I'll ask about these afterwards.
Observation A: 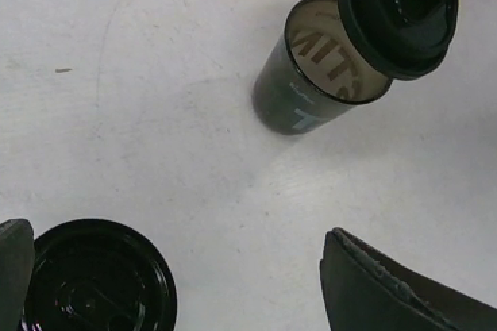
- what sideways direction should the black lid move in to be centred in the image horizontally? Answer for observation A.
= right
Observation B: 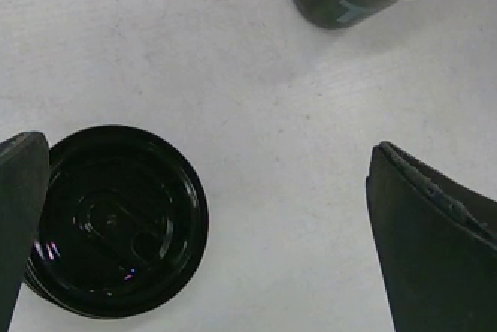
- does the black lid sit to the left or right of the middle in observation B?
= left
